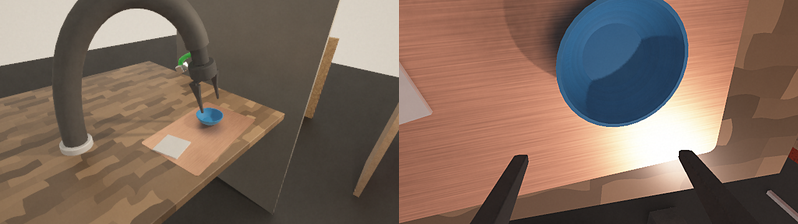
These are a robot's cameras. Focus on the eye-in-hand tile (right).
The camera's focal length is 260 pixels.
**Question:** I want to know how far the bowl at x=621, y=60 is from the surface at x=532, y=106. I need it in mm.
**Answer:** 82

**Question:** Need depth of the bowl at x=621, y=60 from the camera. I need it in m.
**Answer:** 0.211

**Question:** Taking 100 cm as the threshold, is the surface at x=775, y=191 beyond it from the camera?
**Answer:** yes

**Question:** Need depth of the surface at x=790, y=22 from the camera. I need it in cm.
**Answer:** 24.4

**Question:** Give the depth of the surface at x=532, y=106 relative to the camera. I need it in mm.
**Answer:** 213

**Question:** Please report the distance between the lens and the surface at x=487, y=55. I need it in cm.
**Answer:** 18.5

